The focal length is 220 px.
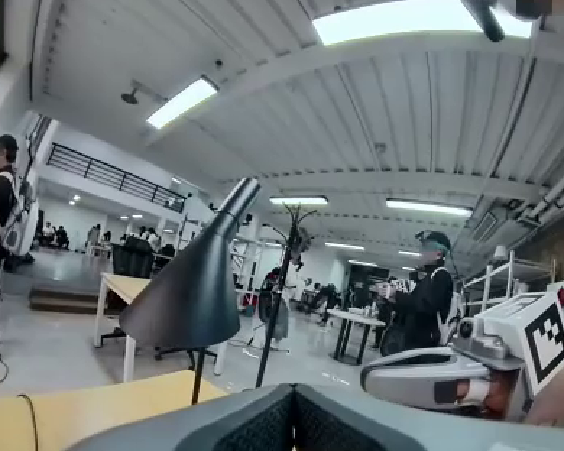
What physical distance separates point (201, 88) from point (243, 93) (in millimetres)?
408

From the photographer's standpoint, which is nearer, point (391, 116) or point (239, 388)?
point (239, 388)

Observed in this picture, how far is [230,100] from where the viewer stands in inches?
85.89

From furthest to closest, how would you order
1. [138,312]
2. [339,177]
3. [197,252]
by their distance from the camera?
[339,177]
[197,252]
[138,312]

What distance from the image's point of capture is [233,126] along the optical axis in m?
2.934

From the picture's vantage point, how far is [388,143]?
2.497 metres

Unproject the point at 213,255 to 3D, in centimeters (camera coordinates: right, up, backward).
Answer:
(-9.1, -3.7, -28.0)

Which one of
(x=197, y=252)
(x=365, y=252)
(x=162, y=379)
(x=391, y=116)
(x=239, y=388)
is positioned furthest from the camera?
(x=365, y=252)

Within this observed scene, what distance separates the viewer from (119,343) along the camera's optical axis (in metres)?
1.839

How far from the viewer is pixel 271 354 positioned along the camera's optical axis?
2.696 metres

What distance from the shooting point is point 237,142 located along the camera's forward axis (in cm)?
330.7

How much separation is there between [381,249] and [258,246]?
302.9 cm

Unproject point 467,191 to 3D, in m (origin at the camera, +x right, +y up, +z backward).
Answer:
(2.369, 0.558, -2.363)

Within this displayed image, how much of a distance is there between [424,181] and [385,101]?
1335 millimetres

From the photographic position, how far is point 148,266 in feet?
7.702

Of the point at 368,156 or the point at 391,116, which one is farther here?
the point at 368,156

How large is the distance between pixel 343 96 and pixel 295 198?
2196 mm

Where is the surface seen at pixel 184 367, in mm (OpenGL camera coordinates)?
(-998, -1367, -1758)

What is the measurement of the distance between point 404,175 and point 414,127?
0.895m

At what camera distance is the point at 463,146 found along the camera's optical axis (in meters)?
2.015

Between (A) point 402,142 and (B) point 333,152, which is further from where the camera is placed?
(B) point 333,152

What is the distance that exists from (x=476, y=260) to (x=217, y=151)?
21.927 feet

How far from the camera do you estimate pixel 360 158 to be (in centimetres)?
294.7
